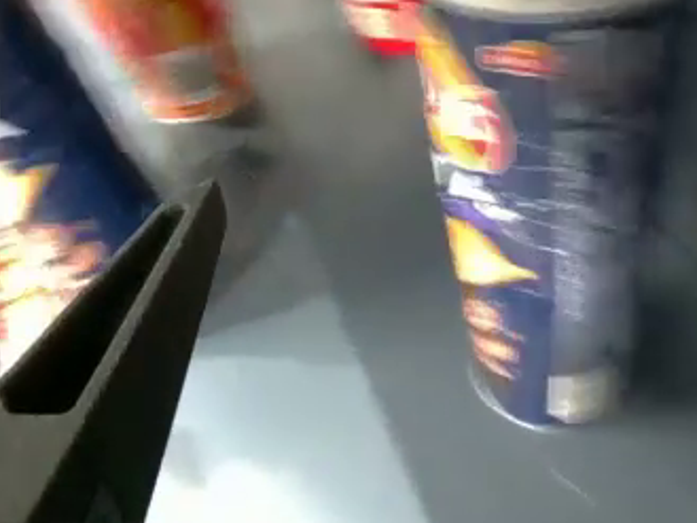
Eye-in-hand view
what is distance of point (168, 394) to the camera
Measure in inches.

Maybe 4.0 in.

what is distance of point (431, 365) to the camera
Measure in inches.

Maybe 12.5 in.

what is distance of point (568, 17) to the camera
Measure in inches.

Maybe 5.3 in.

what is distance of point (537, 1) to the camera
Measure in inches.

Maybe 5.4 in.

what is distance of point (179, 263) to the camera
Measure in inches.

Maybe 4.1 in.

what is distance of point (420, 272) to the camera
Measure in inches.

Maybe 13.7 in.

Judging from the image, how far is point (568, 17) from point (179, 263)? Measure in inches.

That's roughly 3.6 in.

